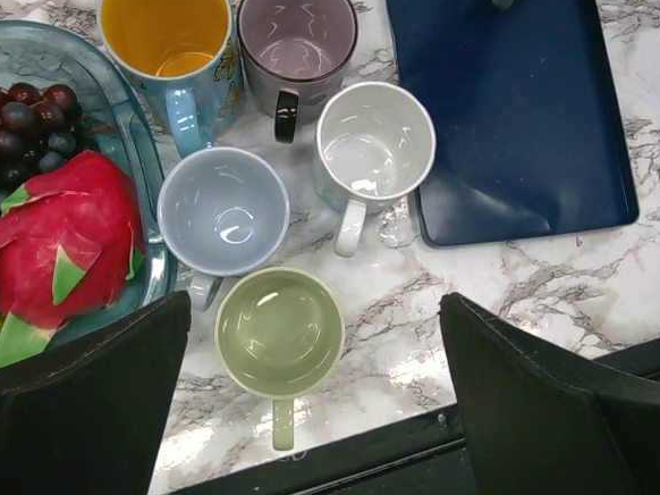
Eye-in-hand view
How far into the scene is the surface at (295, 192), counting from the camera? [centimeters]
39.7 centimeters

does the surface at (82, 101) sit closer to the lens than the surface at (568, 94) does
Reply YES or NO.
YES

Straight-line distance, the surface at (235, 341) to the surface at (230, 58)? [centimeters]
20.7 centimeters

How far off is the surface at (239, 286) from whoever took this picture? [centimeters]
29.7 centimeters

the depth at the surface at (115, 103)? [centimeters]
30.4 centimeters

